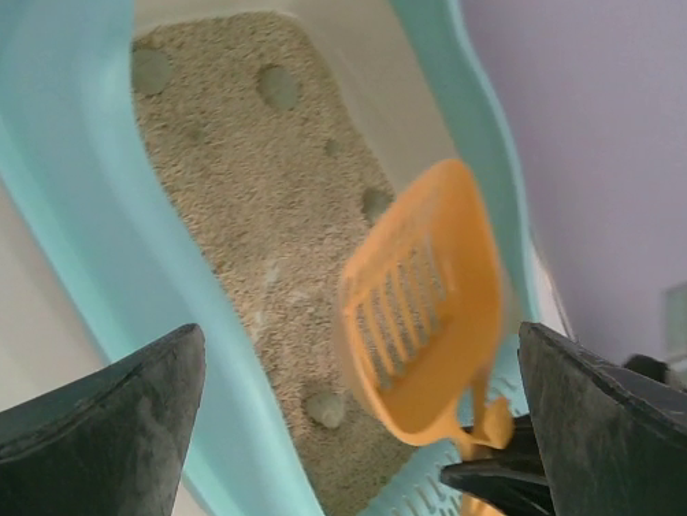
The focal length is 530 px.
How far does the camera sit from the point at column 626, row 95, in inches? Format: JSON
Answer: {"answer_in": 24.0}
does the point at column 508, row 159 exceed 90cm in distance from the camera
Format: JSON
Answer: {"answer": false}
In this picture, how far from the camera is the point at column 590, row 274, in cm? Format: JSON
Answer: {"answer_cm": 74.5}
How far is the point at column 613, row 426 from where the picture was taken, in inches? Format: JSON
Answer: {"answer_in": 3.5}
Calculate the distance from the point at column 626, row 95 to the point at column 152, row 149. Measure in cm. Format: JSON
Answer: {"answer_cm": 53.1}
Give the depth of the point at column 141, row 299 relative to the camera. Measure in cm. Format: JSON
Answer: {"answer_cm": 25.3}
